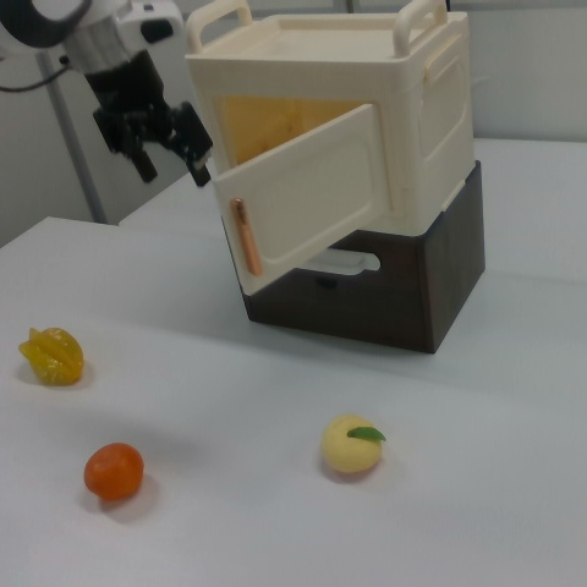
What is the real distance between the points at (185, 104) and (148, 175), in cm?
14.4
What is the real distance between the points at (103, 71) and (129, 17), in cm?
6.6
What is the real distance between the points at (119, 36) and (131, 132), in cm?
12.6
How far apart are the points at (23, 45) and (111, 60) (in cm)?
11.3
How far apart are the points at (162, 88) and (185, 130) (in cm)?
5.9
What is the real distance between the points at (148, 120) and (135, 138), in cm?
4.8
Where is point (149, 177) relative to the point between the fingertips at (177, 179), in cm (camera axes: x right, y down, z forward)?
-4.1, -0.4, 1.8
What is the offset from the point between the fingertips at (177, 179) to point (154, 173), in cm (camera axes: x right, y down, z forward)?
-3.6, -1.2, 2.4
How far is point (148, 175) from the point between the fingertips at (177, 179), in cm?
4.5
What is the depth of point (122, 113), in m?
0.834
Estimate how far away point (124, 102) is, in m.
0.825
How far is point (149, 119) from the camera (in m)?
0.858
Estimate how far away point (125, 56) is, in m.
0.795
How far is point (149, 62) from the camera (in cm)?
83.3
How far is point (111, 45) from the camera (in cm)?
78.2
